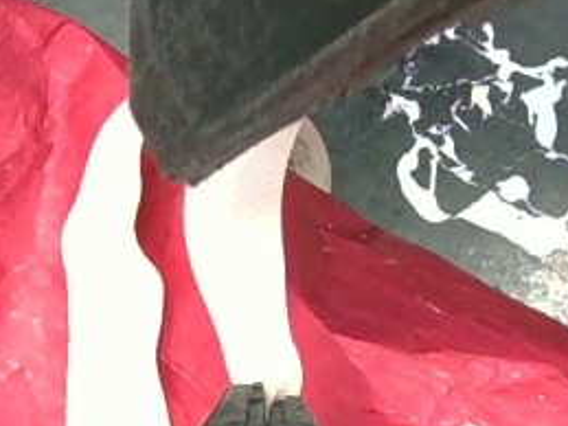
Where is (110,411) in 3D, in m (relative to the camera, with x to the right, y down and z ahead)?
(-0.038, 0.043, 0.203)

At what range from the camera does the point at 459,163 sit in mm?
253

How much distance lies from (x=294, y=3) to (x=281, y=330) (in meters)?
0.069

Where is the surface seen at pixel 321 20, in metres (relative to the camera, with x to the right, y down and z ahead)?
(0.004, -0.018, 0.094)

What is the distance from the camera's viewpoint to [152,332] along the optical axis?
205 mm

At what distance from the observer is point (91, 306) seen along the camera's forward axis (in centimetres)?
20.8

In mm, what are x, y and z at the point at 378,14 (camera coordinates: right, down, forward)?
(8, -18, 87)

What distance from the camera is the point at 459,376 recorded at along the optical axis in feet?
0.650

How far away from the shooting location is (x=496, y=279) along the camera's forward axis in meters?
0.248

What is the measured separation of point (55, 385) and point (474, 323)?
9.4 cm

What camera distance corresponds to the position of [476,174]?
0.252 metres

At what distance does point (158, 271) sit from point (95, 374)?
0.027 meters

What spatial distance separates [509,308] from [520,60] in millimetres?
77

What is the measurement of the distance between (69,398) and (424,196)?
10.5 centimetres

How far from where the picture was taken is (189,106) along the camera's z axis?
114 millimetres

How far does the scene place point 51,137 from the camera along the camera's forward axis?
0.724 feet

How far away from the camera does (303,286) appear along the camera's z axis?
20.4cm
